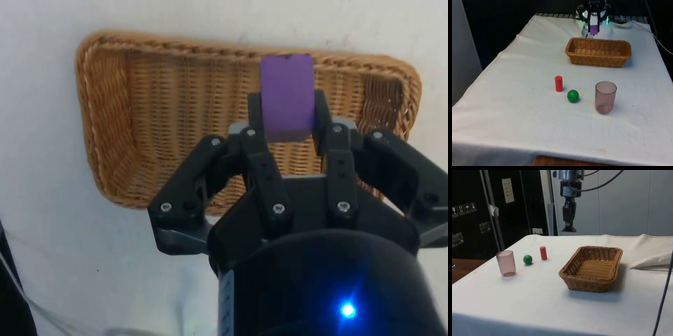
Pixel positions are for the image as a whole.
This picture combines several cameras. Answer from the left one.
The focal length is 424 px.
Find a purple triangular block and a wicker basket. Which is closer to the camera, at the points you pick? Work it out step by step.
Purple triangular block: pixel (287, 96), depth ≈ 20.2 cm
Wicker basket: pixel (168, 112), depth ≈ 44.1 cm
Depths: 20.2 < 44.1
Answer: purple triangular block
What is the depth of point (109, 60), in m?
0.387
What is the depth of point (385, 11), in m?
0.385
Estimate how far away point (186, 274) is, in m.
0.595
